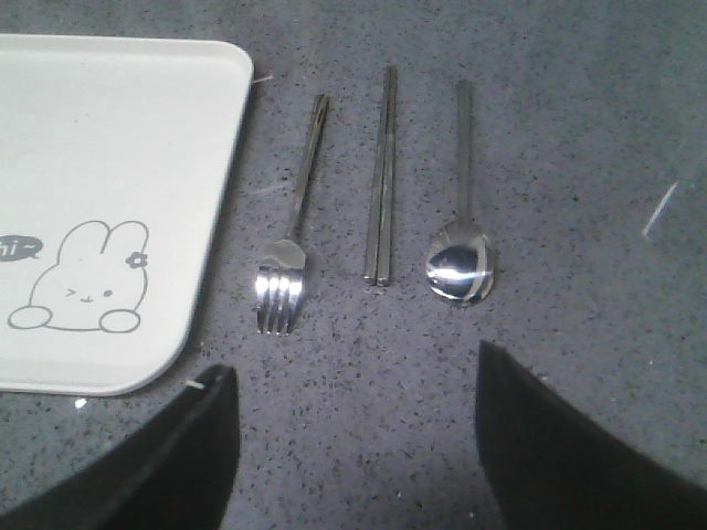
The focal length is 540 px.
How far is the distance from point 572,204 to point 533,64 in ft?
0.438

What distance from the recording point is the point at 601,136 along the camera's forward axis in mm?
356

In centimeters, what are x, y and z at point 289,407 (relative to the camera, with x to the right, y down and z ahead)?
(-2.8, 7.2, 25.3)

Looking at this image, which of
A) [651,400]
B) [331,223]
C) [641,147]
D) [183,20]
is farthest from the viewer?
[183,20]

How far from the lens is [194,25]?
430 mm

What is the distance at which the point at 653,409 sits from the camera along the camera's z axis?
252mm

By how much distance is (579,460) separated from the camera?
7.5 cm

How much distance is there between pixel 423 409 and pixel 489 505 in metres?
0.047

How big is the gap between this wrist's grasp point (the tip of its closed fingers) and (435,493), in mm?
139

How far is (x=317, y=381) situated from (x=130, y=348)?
0.094 m

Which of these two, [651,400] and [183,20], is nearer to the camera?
[651,400]

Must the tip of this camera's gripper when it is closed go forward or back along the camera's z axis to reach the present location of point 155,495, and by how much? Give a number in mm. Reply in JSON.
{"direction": "back", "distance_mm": 44}

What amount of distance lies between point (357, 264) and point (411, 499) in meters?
0.121

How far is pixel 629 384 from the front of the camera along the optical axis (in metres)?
0.258

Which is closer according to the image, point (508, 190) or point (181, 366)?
point (181, 366)

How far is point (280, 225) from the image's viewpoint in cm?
31.4

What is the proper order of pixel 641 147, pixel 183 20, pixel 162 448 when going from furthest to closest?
pixel 183 20 → pixel 641 147 → pixel 162 448

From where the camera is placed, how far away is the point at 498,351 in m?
0.267

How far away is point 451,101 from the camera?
1.238 feet

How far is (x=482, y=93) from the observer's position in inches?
15.03

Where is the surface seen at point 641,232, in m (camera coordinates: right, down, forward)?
(0.165, -0.011, 0.310)

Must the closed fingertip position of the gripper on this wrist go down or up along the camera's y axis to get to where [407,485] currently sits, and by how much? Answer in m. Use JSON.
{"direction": "down", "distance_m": 0.067}

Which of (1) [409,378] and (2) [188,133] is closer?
(1) [409,378]

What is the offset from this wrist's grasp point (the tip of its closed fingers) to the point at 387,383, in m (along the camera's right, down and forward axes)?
(0.015, 0.031, 0.143)

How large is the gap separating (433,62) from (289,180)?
0.153m

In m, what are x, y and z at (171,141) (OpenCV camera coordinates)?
(-0.115, -0.071, 0.353)

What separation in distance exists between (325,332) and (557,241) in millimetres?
141
